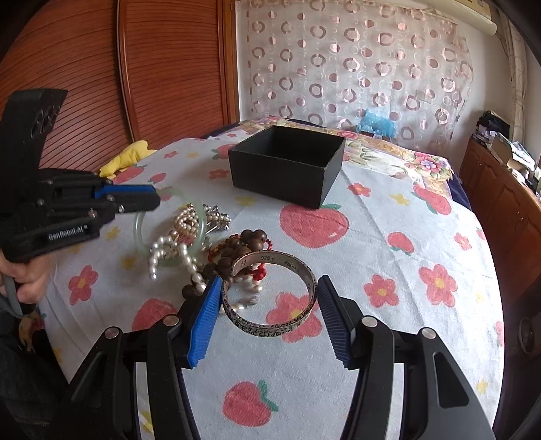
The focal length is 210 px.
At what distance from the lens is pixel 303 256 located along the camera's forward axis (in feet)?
0.653

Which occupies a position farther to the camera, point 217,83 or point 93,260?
point 217,83

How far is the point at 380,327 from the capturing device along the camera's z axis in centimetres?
6.7

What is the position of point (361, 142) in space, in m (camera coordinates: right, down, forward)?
(0.568, -0.484, 1.171)

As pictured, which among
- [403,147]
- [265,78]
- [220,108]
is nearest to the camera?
[220,108]

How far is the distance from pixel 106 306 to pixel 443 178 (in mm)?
1395

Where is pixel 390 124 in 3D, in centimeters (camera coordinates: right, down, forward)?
(110.4, -89.3, 158.3)

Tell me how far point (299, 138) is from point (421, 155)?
1201mm

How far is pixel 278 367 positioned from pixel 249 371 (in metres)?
0.021

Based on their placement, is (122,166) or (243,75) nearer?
(122,166)

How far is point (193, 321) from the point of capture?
0.255ft

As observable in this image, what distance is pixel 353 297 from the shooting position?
0.534 feet

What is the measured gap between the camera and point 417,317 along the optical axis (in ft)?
0.454

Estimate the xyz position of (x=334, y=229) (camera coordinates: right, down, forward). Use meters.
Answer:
(0.070, 0.010, 0.225)

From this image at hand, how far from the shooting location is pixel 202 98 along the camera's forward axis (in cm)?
107.9

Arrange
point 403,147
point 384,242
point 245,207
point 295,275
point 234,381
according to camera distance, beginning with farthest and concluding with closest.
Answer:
1. point 403,147
2. point 245,207
3. point 384,242
4. point 295,275
5. point 234,381

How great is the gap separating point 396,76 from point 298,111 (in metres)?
1.092

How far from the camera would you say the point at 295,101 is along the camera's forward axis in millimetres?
1928

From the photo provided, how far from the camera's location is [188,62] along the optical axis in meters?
0.859

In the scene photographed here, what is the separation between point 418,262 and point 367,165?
90.4 centimetres

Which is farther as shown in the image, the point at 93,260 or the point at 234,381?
the point at 93,260

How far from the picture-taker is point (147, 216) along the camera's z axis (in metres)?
0.253

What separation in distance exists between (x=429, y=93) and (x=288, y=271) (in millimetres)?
2117
